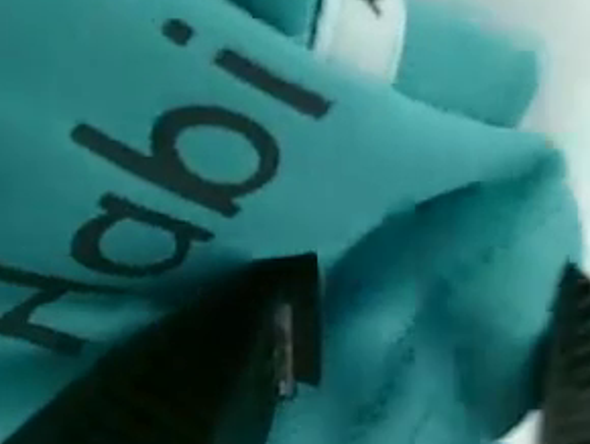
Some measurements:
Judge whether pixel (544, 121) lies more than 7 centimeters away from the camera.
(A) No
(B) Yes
(B)

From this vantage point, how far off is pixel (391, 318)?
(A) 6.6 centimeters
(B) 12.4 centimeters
(B)

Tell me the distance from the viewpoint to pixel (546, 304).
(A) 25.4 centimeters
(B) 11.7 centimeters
(B)

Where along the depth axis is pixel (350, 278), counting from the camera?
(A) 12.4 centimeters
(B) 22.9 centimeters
(A)

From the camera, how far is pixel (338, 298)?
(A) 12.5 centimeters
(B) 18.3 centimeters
(A)

